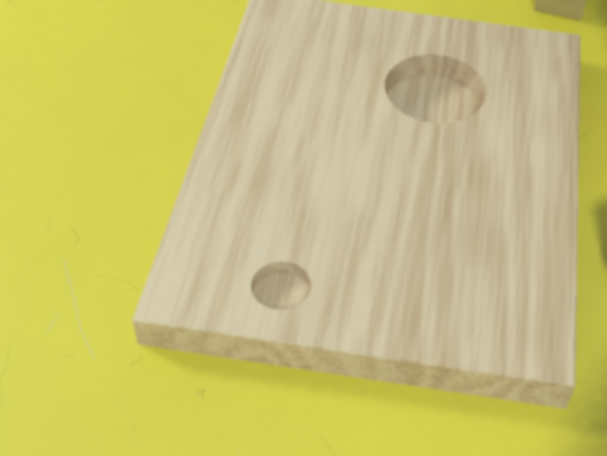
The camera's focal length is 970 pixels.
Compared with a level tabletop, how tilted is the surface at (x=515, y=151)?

0 degrees

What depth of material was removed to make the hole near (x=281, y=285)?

0.5 cm

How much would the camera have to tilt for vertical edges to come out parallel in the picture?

50 degrees

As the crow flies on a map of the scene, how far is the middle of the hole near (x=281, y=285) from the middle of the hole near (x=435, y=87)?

8.3 cm

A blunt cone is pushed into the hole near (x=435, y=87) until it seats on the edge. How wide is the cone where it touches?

3.0 cm

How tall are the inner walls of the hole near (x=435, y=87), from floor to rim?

0.9 cm

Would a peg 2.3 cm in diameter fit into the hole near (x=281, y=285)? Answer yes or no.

no

